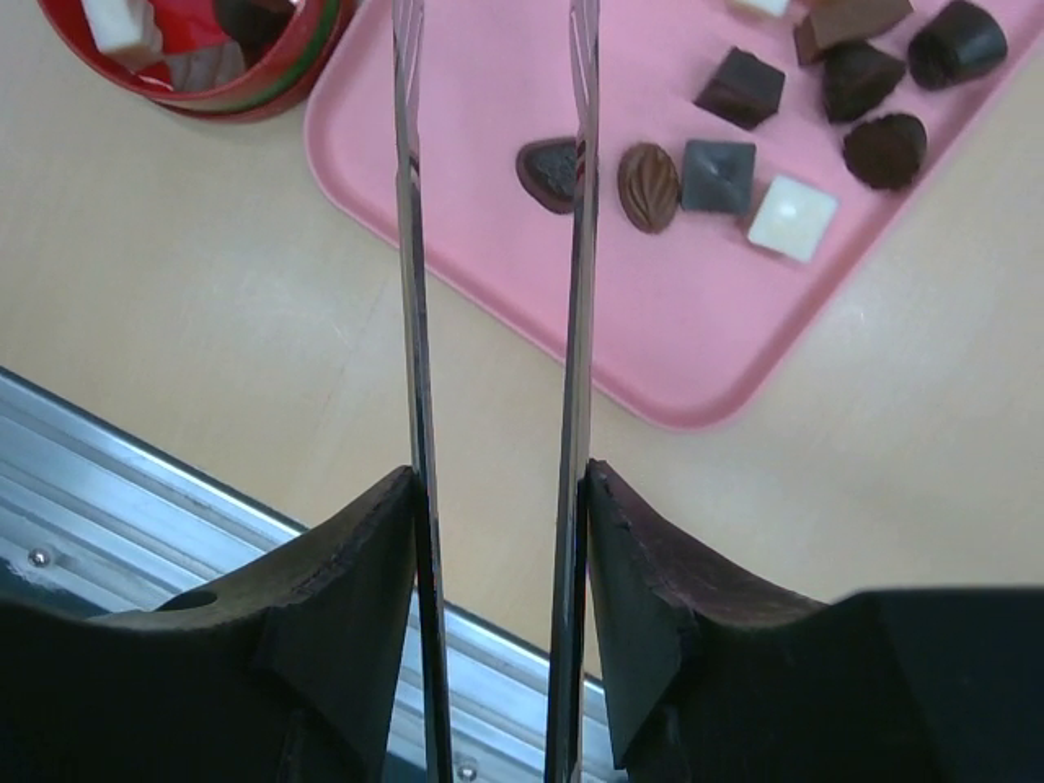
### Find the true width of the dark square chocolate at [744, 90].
2.7 cm

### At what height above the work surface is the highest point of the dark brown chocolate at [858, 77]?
2.2 cm

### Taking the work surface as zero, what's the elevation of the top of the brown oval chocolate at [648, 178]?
1.6 cm

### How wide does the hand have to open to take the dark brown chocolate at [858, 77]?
2.7 cm

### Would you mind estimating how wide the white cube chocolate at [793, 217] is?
2.7 cm

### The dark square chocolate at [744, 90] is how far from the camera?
23.3 cm

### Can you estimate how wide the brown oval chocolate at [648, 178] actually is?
2.3 cm

